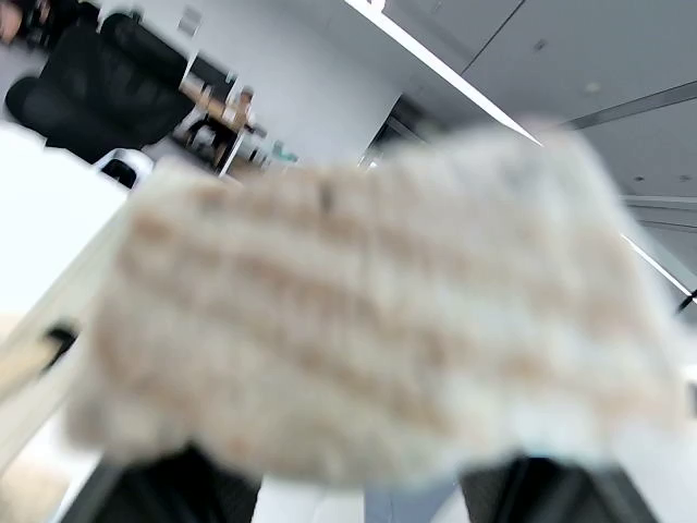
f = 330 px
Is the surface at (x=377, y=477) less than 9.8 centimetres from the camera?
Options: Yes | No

Yes

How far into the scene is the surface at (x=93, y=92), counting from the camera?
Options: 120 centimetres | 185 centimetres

120 centimetres

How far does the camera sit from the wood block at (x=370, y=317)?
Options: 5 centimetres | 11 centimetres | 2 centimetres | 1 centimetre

5 centimetres

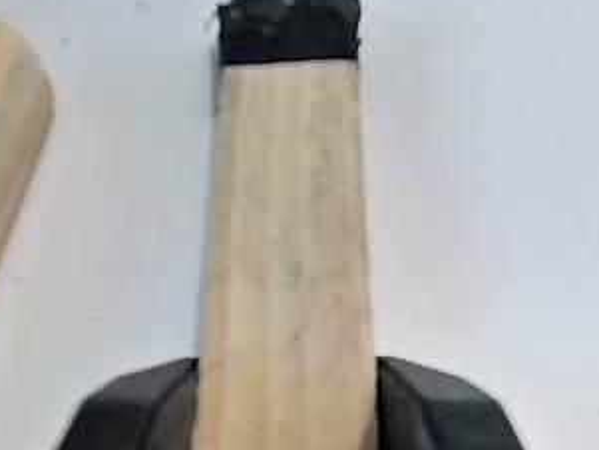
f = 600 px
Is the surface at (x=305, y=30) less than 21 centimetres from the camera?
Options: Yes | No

Yes

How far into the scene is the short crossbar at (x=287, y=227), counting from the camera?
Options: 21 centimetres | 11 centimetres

11 centimetres

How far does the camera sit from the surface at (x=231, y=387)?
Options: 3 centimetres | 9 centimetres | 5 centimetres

9 centimetres

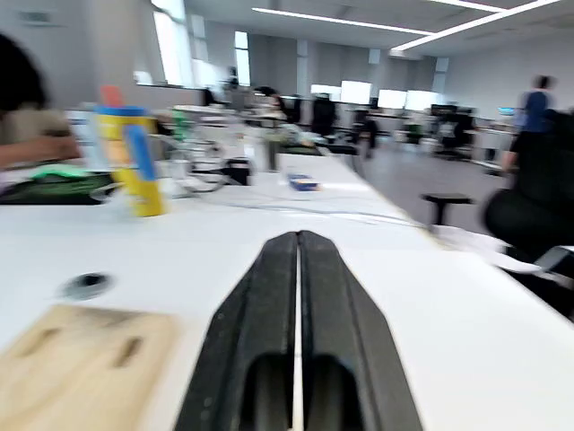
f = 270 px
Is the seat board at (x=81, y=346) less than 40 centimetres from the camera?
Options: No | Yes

Yes

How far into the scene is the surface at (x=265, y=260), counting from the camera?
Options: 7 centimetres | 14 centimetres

7 centimetres

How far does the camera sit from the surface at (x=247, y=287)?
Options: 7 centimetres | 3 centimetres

7 centimetres

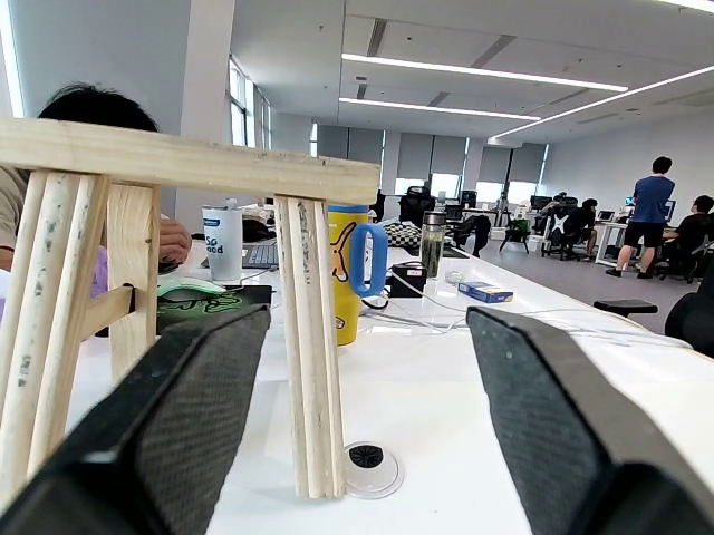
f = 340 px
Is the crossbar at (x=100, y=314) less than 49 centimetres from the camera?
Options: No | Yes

Yes

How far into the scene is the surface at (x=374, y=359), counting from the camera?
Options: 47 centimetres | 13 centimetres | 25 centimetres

47 centimetres

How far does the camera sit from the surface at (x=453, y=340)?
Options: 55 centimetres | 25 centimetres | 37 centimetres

55 centimetres

